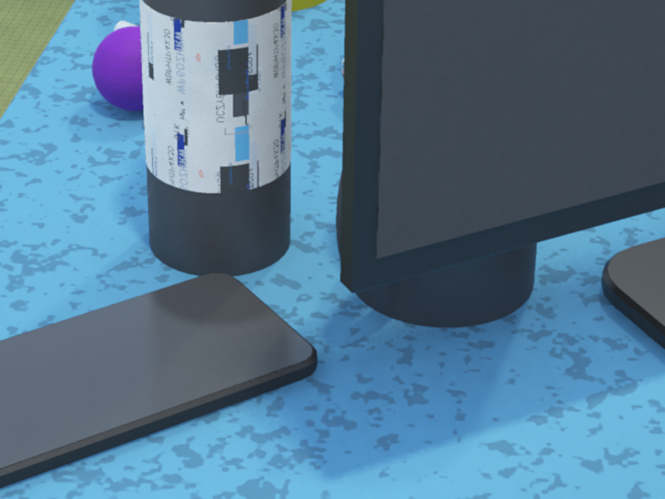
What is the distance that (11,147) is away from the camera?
0.93m

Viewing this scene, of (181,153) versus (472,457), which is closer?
(472,457)

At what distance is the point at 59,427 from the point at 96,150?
0.736 ft

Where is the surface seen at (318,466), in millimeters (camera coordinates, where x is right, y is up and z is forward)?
(-5, -78, 732)

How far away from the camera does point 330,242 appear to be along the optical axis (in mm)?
865

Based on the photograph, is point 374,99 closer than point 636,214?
Yes

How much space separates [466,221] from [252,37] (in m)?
0.15

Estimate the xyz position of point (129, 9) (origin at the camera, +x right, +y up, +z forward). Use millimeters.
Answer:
(-106, 125, 1064)

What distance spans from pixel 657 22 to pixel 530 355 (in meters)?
0.17

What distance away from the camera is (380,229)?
0.66m

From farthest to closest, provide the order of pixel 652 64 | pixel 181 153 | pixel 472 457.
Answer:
pixel 181 153 > pixel 472 457 > pixel 652 64

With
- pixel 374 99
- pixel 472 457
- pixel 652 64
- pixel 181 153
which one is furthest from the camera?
pixel 181 153

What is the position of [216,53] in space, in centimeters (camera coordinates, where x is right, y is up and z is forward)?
(-4.5, 7.6, 78.7)

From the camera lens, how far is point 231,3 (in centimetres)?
77.8

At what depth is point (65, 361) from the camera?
30.41 inches

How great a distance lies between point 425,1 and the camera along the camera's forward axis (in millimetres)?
625

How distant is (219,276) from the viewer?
82.5 cm

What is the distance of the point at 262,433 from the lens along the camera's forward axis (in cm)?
74.9

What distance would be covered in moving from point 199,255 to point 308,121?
14.6 centimetres

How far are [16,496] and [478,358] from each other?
19.0 cm

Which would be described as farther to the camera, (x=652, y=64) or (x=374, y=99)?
(x=652, y=64)

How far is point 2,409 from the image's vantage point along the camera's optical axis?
2.445 ft

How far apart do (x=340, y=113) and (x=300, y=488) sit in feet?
0.94
